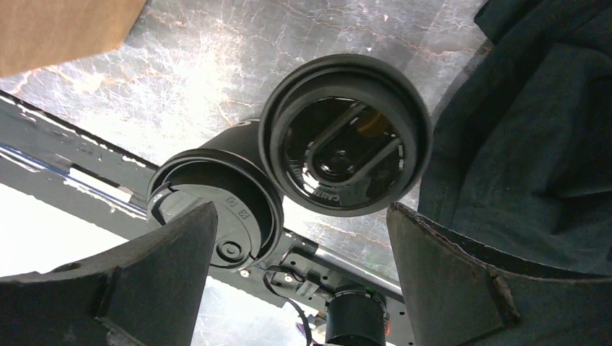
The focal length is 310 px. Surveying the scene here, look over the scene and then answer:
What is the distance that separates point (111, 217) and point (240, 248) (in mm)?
246

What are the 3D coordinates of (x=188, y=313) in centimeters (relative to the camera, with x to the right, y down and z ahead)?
(-4.2, 5.0, 11.2)

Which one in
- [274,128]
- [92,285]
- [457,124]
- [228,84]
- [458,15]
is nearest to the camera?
[92,285]

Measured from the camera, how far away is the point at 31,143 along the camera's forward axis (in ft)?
1.076

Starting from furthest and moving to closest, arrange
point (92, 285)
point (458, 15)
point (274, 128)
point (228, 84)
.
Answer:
point (228, 84), point (458, 15), point (274, 128), point (92, 285)

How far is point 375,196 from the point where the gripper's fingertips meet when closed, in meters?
0.040

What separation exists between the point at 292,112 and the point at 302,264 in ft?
0.786

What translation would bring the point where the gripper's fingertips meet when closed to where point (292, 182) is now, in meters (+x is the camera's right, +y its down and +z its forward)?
(-0.005, -0.013, 0.015)

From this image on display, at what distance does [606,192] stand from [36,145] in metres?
0.491

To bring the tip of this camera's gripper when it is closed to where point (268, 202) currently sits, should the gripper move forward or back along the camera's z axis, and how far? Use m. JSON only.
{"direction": "forward", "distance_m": 0.041}

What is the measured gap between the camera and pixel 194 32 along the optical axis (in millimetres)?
252

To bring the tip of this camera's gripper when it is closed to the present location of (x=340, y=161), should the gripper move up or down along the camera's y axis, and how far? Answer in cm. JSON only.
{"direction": "up", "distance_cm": 2.3}

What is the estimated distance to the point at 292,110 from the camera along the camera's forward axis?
0.472 feet

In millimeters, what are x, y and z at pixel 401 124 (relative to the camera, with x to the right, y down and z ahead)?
(43, -22, 137)

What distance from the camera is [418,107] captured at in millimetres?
142

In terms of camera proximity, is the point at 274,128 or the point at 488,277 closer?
the point at 488,277

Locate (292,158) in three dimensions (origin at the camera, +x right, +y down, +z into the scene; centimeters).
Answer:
(-0.6, -0.8, 15.8)

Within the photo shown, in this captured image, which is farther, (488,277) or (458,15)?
(458,15)

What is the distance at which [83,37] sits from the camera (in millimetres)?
206

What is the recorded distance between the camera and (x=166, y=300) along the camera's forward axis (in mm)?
95

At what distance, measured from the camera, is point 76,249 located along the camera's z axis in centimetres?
39.5

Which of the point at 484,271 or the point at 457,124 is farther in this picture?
the point at 457,124

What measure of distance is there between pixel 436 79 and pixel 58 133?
0.367 m

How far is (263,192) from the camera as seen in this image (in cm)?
18.3

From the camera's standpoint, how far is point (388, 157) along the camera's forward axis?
0.148 metres

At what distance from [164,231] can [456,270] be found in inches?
3.59

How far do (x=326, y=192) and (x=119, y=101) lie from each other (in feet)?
0.781
